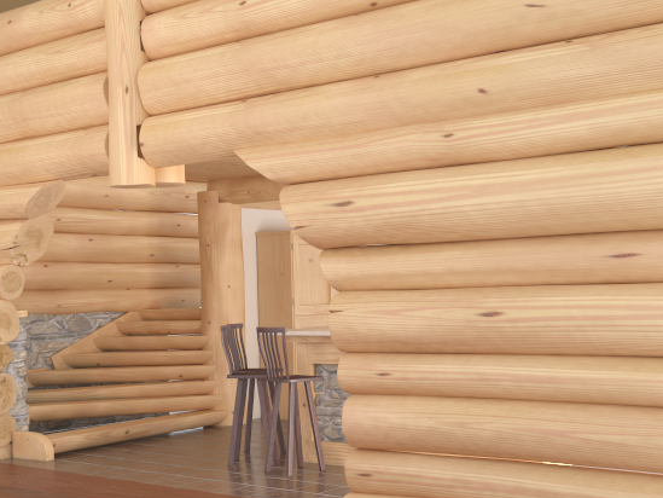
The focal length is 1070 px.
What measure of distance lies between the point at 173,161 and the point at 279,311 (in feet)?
15.8

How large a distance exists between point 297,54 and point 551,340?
2921 mm

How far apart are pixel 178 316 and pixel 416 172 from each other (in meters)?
6.73

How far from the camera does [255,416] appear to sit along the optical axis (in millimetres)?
13749

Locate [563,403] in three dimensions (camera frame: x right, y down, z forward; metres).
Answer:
(1.48, 0.99, 6.91)

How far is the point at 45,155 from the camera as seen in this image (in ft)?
32.7

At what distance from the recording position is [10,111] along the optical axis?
10321 mm

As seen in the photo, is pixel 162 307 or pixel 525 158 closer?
pixel 525 158

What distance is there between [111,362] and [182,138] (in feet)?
16.2

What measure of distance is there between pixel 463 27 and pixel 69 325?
7.46 m

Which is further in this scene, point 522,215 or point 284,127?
point 284,127

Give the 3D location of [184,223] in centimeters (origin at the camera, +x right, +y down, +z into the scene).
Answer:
(-201, -36, 1454)

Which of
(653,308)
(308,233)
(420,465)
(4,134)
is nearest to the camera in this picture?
(653,308)

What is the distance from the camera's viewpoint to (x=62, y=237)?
42.4 ft

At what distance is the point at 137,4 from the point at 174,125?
3.95 feet

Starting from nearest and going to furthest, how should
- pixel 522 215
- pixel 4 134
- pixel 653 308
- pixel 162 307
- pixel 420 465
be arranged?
pixel 653 308 → pixel 522 215 → pixel 420 465 → pixel 4 134 → pixel 162 307

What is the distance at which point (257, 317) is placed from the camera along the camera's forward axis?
45.5 feet

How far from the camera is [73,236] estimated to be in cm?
1308

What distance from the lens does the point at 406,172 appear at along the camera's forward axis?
7651 mm

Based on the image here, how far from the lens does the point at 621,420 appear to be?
659cm

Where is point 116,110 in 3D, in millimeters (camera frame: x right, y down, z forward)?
(-1866, -1201, 9261)

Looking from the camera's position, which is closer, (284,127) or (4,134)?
(284,127)

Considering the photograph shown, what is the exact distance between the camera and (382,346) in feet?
25.3
